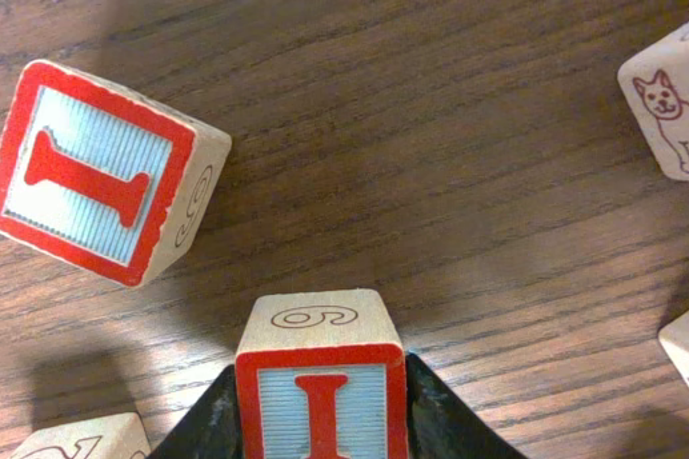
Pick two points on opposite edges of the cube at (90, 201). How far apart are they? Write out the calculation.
Actual size ≈ 3.0 cm
Edges: (67, 260), (133, 93)
Apparent size = √((133 - 67)² + (260 - 93)²) = 180 px
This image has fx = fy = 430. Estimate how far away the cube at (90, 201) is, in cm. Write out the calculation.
Distance = focal length · actual size / apparent size = 430 · 3.0 / 180 = 7.2 cm
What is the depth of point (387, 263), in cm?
10.4
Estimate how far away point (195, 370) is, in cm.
10.9
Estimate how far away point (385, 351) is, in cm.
7.6
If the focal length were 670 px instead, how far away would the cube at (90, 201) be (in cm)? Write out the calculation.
Distance = focal length · actual size / apparent size = 670 · 3.0 / 180 = 11.2 cm
